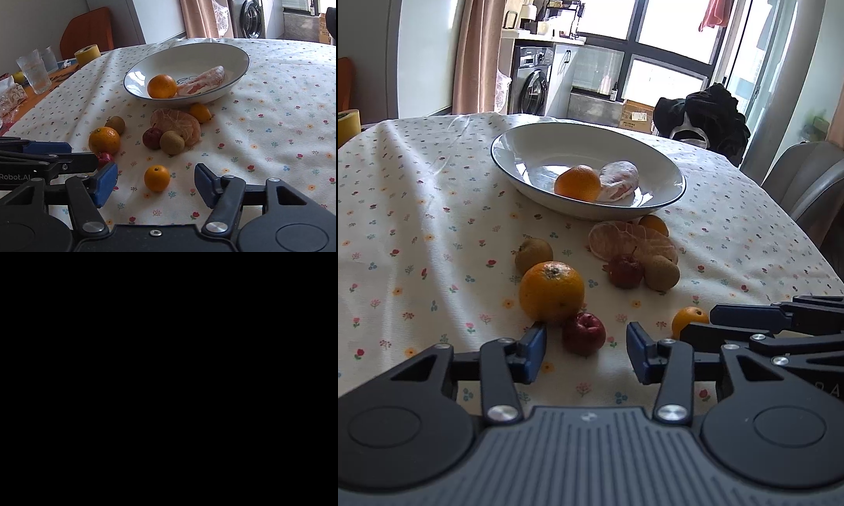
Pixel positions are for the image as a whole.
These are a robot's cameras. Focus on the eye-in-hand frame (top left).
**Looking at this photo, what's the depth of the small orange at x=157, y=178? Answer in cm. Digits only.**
18.9

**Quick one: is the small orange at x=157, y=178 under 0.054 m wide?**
Yes.

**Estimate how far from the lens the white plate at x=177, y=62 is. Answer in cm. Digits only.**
40.1

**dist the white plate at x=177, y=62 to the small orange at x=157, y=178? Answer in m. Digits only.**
0.270

